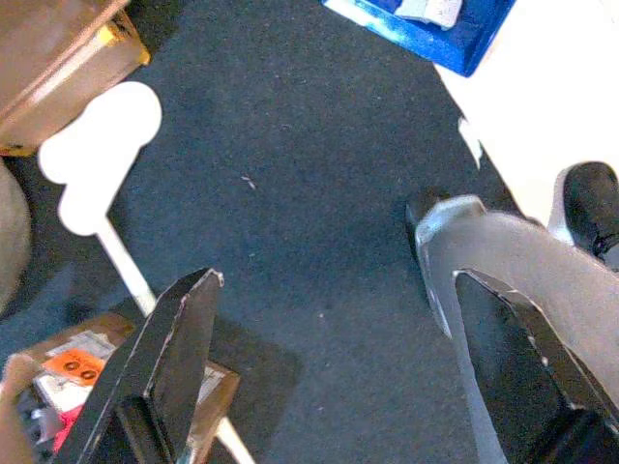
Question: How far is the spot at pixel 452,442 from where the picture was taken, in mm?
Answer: 636

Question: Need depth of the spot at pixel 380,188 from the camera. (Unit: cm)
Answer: 61.9

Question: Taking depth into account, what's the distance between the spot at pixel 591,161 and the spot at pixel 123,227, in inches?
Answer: 30.3

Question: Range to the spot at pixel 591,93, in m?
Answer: 0.565

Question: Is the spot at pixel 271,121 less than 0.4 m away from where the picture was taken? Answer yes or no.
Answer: no

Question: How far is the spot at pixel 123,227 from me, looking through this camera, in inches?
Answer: 27.8

